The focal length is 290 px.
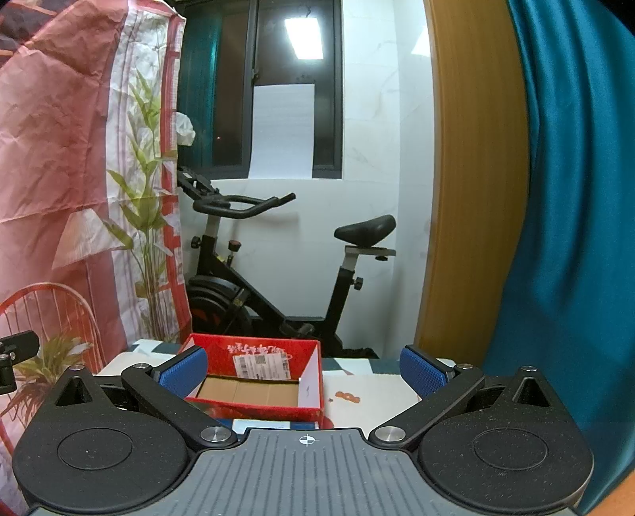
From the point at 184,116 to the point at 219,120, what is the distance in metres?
0.211

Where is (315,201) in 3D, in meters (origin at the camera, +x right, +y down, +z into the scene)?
(0.059, -0.368, 1.403)

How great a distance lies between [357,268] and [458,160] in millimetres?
836

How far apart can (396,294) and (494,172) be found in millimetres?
755

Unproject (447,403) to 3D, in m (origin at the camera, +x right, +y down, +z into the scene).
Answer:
(0.038, 0.033, 0.067)

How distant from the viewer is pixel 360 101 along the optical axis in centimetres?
123.0

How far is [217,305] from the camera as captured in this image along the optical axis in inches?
49.76

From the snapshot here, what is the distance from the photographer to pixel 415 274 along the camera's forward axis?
1048mm

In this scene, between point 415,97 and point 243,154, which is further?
point 243,154

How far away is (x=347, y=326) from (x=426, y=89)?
1199 millimetres

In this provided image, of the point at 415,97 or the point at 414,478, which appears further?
the point at 415,97

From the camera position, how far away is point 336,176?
4.669 ft

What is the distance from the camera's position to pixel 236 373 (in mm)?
696

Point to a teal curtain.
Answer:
(576,199)

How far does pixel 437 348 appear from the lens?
2.923ft

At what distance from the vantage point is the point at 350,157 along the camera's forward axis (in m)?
1.322

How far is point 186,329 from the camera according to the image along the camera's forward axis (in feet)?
3.795

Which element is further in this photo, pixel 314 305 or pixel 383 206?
pixel 314 305
